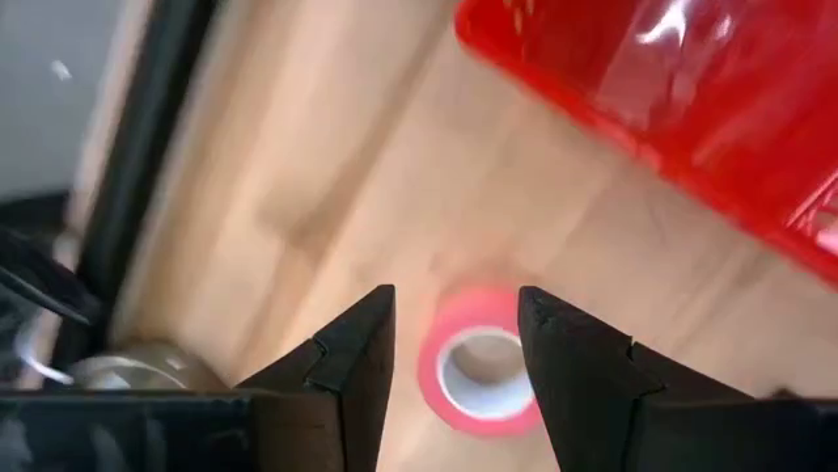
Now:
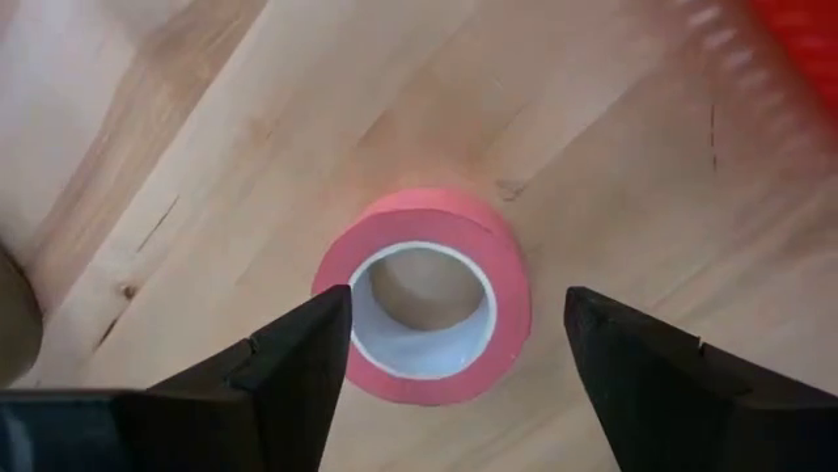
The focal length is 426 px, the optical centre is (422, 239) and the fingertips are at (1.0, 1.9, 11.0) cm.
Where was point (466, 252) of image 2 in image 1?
[509, 328]
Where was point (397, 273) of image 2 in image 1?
[471, 350]
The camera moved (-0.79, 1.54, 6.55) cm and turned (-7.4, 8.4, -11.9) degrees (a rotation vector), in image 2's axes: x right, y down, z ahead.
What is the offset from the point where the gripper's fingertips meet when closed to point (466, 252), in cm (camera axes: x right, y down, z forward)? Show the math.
Match in image 1: (509, 328)
Lens distortion: small
With the camera's turn undone = (509, 328) rotated by (7.4, -8.4, 11.9) degrees = (431, 280)
Disparity in x = 431 - 466 = -35 px
Pixels from centre = 431 - 422 = 9 px
Depth = (focal length · move right - pixels from centre · move ahead) / disparity = (426 · (-0.79) - 9 · 6.55) / (-35) = (-336.54 - 58.95) / (-35) = -395.49 / (-35) = 11.3 cm
Right of the camera = (x - centre x) · depth / focal length = (466 - 422) · 11.3 / 426 = 1.2 cm
Down from the camera = (y - centre y) · depth / focal length = (252 - 239) · 11.3 / 426 = 0.3 cm
From the fingertips = (right, down, depth) - fingertips = (1.2, 0.3, 11.3) - (1.0, 1.9, 11.0) = (0.2, -1.6, 0.3) cm
Is that point where the fingertips would close? maybe
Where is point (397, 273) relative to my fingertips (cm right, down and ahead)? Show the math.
Match in image 1: (471, 350)
Lens distortion: small
With the camera's turn undone = (471, 350) rotated by (7.4, -8.4, 11.9) degrees = (391, 294)
Disparity in y = 294 - 273 = 21 px
Pixels from centre = 294 - 239 = 55 px
Depth = (focal length · move down - pixels from centre · move ahead) / disparity = (426 · 1.54 - 55 · 6.55) / 21 = (656.04 - 360.25) / 21 = 295.79 / 21 = 14.1 cm
Right of the camera = (x - centre x) · depth / focal length = (397 - 422) · 14.1 / 426 = -0.8 cm
Down from the camera = (y - centre y) · depth / focal length = (273 - 239) · 14.1 / 426 = 1.1 cm
From the fingertips = (right, down, depth) - fingertips = (-0.8, 1.1, 14.1) - (1.0, 1.9, 11.0) = (-1.8, -0.8, 3.1) cm
Is that point where the fingertips would close? no
